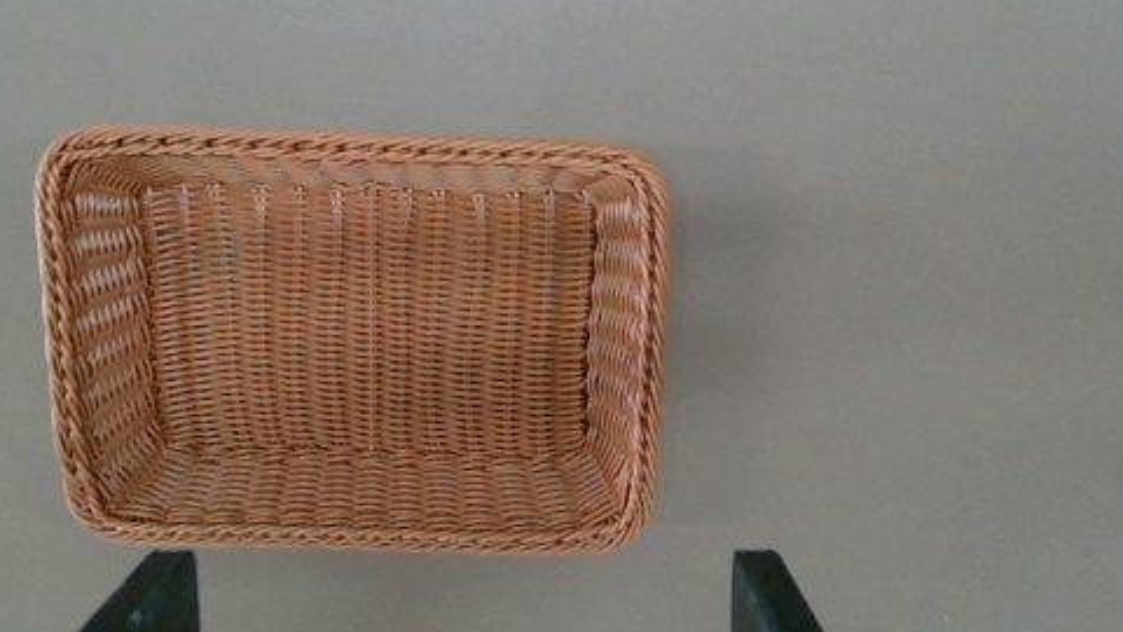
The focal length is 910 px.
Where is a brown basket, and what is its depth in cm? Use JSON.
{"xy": [326, 340], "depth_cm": 56.3}
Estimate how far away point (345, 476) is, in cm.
56.2
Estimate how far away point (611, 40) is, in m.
0.533
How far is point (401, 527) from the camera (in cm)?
52.9
